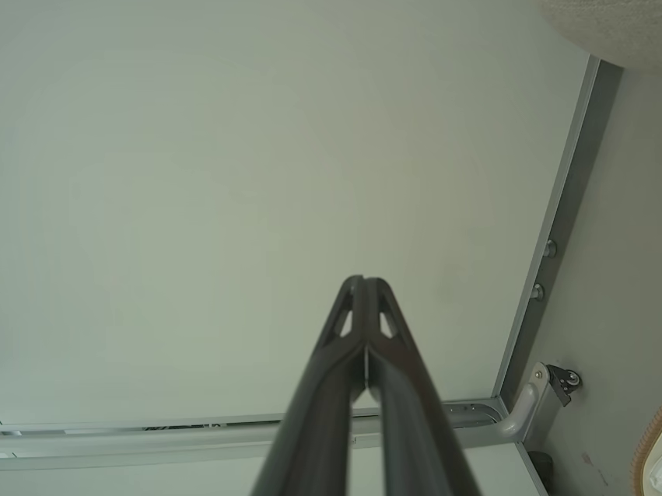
Q: Which one is less deep in the scene, the point at x=236, y=220 or the point at x=126, y=339? Answer in a sentence.
A: That's the point at x=236, y=220.
Q: Which one is less deep in the scene, the point at x=71, y=314 or the point at x=257, y=147? Answer in a sentence.
A: That's the point at x=257, y=147.
Q: Report the depth value at the point at x=70, y=172. Tell me briefly.
A: Around 597 mm.
Q: Distance of the point at x=19, y=106 from camera < 410 mm? Reply YES or NO.
A: NO
Q: Could you check if the point at x=323, y=61 is closer to the camera than 1000 mm? Reply YES or NO.
A: YES
